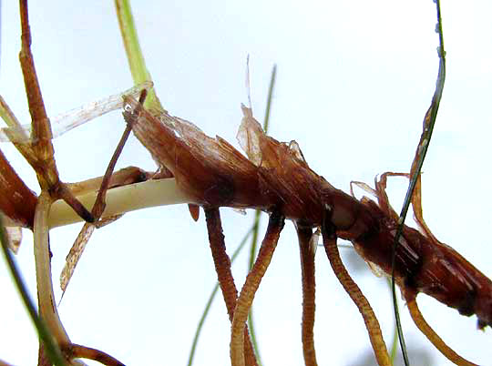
Range to the slender root at (46,271), in centimetres? Round it.
10 centimetres.
How long would a straight line from the dried leaf sheath at (197,158) to the slender root at (46,271) be, in centimetres? Round it.
2 centimetres.
does point (9,207) sit further than 21 centimetres away from the lens
No.
Guess how far the dried leaf sheath at (197,158) is from the lens. Report lengths in centimetres. Round it.
10 centimetres.
Would you say point (44,222) sits under 18 centimetres away from the camera?
Yes.
What's the spatial distance between point (349,206) and point (468,294), in centimetres? Round it.
2 centimetres.
In this picture, how far from the camera is point (349,206), in centimetres? Round it.
11 centimetres.
